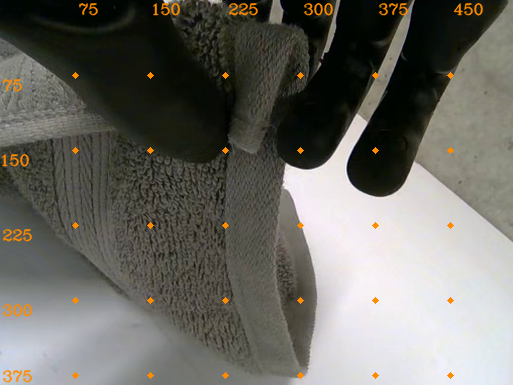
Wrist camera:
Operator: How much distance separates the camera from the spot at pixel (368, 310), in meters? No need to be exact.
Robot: 0.32 m
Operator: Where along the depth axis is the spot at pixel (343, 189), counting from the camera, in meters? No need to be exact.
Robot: 0.45 m
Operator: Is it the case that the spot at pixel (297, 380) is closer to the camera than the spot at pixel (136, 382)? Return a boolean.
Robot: false
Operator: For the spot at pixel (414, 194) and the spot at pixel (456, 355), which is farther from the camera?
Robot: the spot at pixel (414, 194)
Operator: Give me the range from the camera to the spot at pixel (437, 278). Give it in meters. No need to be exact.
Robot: 0.40 m
